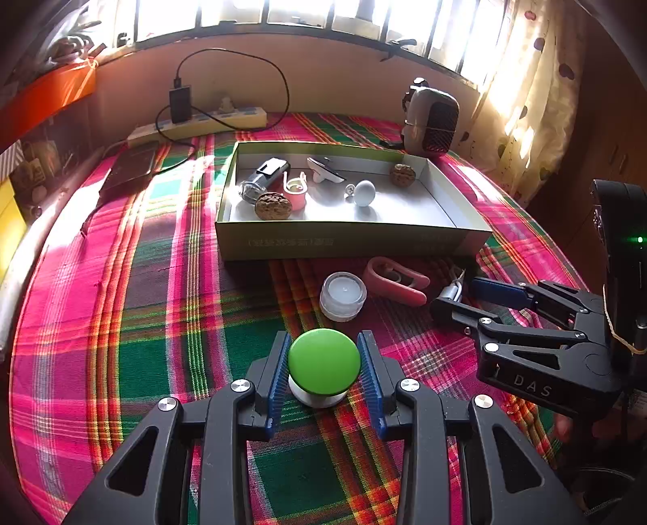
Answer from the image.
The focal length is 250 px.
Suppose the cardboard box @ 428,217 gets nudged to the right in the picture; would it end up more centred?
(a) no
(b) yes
a
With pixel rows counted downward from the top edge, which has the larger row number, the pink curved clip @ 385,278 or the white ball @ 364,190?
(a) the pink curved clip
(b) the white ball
a
